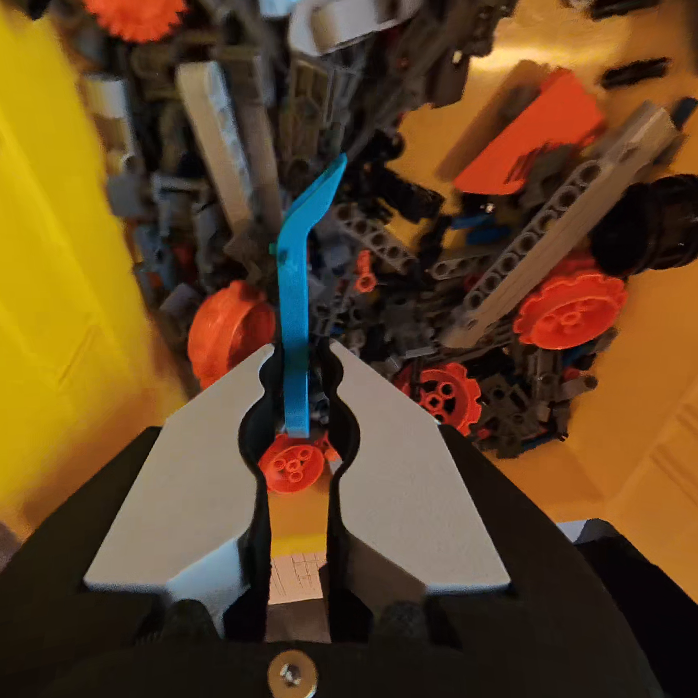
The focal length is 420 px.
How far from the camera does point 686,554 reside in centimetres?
17.9

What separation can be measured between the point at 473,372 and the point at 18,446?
0.175 meters

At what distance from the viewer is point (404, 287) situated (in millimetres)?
167

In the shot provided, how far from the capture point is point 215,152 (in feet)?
0.364

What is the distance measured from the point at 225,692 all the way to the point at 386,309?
0.132 m

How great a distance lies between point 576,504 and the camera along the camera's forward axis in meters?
0.212

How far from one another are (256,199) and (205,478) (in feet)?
0.262

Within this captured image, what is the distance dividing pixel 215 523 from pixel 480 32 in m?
0.133

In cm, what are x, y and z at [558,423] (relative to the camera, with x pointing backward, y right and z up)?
(-22.5, 10.5, -4.0)

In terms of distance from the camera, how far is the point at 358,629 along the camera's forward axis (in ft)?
0.761

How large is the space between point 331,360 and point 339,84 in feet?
0.226

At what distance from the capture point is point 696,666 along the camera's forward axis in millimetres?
322

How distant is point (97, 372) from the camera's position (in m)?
0.106

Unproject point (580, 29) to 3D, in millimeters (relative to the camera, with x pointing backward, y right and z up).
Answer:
(-136, 64, 90)

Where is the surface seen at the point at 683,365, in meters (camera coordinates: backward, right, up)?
(-0.168, 0.120, -0.007)

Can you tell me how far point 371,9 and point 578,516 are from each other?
22.3 cm

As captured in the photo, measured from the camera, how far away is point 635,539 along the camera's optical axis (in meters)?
0.201

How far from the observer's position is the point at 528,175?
14.5 centimetres
